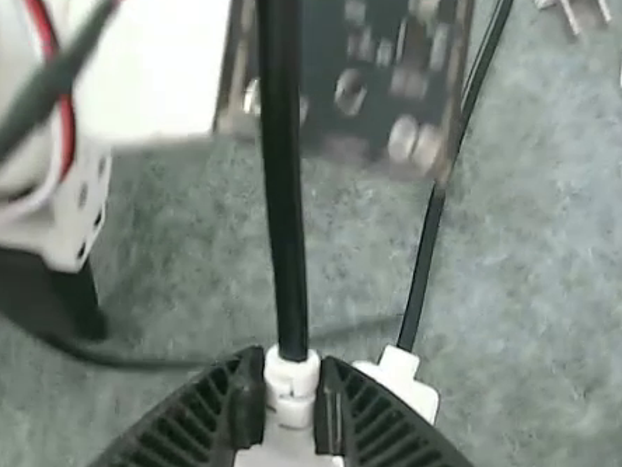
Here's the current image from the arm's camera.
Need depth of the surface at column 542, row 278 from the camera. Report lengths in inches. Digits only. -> 8.5
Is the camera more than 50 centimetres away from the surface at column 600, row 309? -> Nope
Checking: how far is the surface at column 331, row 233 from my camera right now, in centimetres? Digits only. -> 21.2
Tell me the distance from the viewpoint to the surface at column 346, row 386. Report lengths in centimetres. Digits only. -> 12.0
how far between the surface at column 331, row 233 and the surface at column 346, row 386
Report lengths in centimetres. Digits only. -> 9.6
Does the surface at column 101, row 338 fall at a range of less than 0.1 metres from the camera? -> Nope
